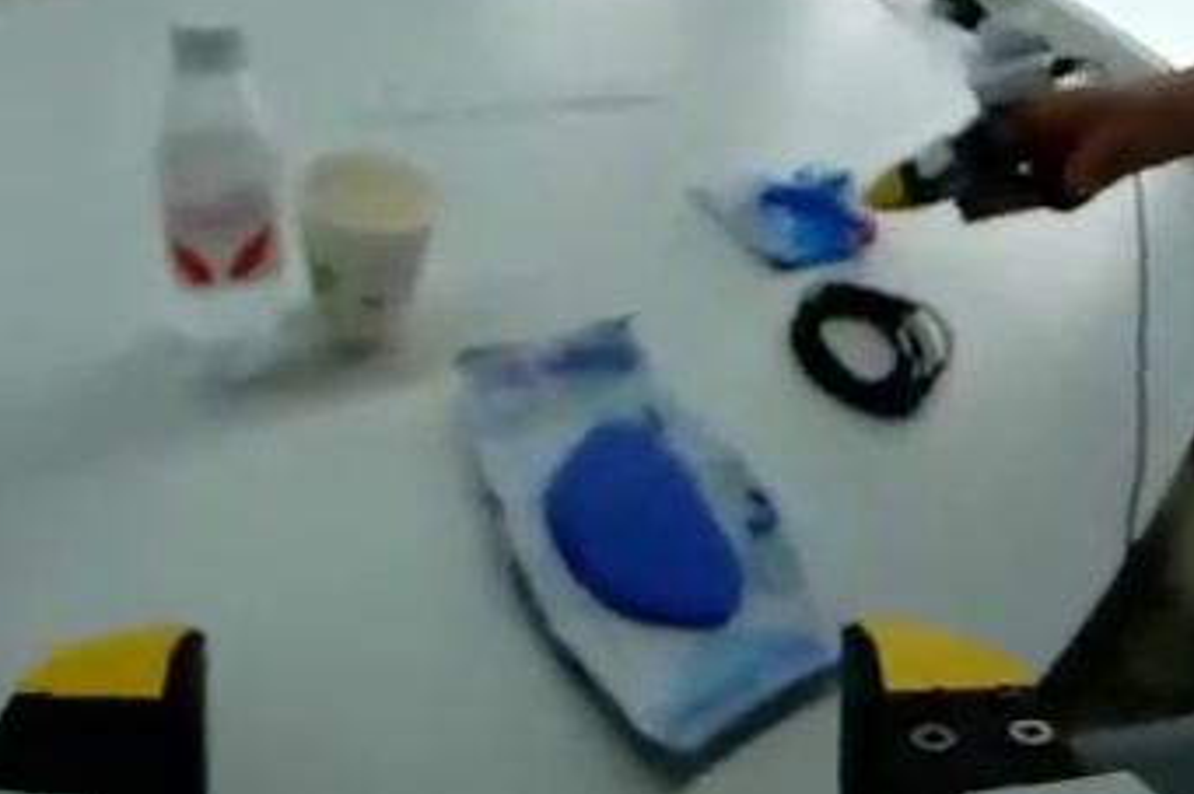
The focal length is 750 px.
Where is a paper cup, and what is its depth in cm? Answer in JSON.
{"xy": [365, 201], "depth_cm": 34.1}
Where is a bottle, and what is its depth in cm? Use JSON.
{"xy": [215, 141], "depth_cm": 26.8}
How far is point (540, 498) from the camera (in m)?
0.32
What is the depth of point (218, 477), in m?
0.30
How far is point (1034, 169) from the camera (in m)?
0.41
